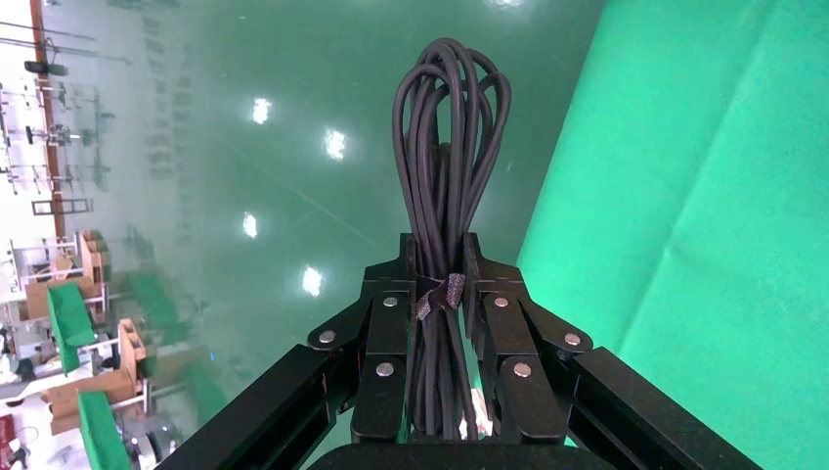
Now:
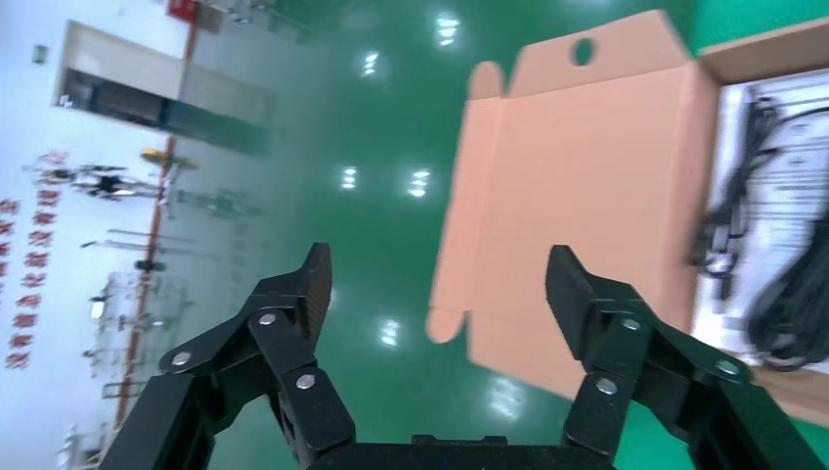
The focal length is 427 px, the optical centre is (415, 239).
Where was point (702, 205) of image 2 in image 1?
out of view
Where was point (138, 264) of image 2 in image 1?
[29, 66]
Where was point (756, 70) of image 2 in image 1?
out of view
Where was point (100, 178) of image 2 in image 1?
out of view
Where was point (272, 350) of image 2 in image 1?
on the gripper
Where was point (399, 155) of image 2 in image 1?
out of view
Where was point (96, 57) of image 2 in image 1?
out of view
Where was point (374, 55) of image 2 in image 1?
out of view
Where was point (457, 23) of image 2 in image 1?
out of view
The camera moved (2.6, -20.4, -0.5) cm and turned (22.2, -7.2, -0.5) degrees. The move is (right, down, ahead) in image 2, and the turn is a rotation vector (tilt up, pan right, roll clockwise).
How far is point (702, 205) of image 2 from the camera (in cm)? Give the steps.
In image 1: out of view, so can't triangulate
Depth by eye: about 33.4 cm
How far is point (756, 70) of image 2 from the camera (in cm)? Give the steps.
In image 1: out of view, so can't triangulate
Depth by eye: about 30.9 cm
